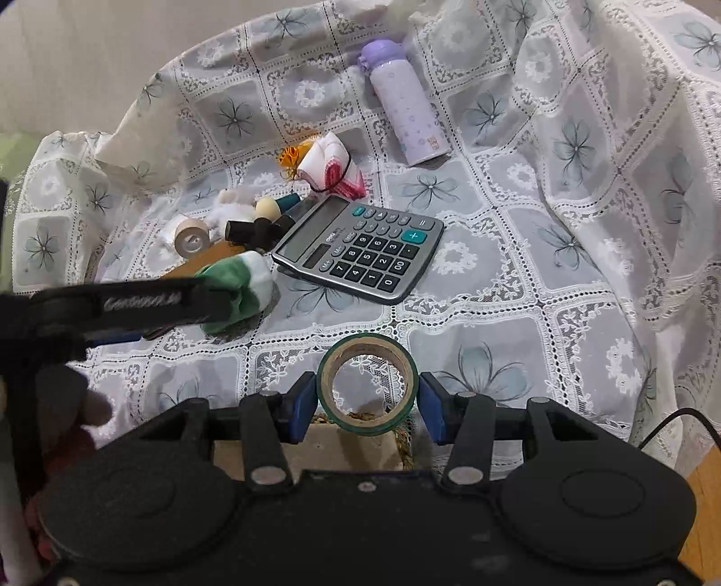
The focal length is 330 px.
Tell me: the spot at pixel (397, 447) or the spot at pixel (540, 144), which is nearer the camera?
The spot at pixel (397, 447), it seems.
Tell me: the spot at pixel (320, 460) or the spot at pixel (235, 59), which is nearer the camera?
The spot at pixel (320, 460), it seems.
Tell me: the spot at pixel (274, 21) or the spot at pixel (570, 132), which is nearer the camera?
The spot at pixel (570, 132), it seems.
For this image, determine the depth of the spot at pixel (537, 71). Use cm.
The camera is 31.8 cm from the spot at pixel (537, 71).
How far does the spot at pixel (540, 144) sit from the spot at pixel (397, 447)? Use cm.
roughly 35.1 cm
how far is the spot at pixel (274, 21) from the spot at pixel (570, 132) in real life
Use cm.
It comes to 41.9 cm.
